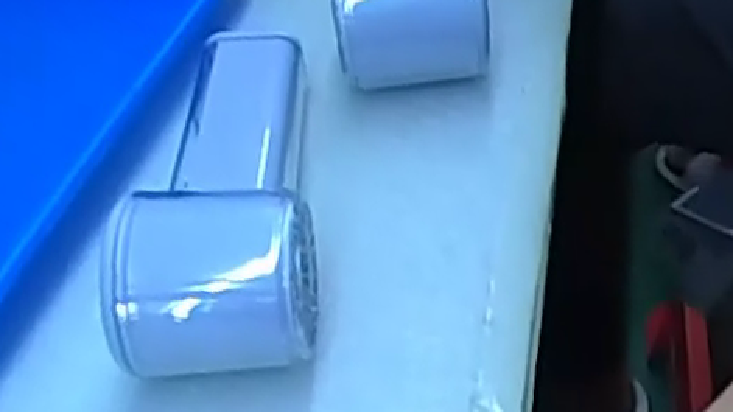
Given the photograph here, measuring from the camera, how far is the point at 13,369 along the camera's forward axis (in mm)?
385

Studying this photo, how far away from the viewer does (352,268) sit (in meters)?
0.387

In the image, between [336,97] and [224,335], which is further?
[336,97]

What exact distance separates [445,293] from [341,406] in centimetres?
5.5

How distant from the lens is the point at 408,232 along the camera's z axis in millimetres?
395

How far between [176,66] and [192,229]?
0.112 metres

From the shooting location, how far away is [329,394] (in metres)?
0.355

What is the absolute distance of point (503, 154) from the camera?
1.376 feet

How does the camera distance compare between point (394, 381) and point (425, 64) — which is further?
point (425, 64)

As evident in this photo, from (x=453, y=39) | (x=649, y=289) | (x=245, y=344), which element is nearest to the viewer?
(x=245, y=344)

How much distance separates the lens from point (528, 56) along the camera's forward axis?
0.452 meters

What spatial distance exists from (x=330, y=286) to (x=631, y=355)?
2.631 feet

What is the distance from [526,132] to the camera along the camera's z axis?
42.6 centimetres

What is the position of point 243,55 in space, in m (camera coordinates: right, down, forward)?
(-0.049, -0.061, 0.439)

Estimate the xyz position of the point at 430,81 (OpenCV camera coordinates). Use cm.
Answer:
(2.6, -5.1, 43.9)

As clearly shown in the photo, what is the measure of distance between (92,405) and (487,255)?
0.141 metres

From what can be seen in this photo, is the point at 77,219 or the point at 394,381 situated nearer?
the point at 394,381

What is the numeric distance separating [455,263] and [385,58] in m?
0.094

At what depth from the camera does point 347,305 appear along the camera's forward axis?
37.6cm

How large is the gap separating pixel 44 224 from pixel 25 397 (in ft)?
0.239

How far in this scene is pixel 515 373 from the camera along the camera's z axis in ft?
1.183

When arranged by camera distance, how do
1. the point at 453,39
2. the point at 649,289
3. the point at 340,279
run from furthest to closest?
the point at 649,289 > the point at 453,39 > the point at 340,279

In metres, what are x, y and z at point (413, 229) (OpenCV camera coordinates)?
(0.017, 0.008, 0.395)
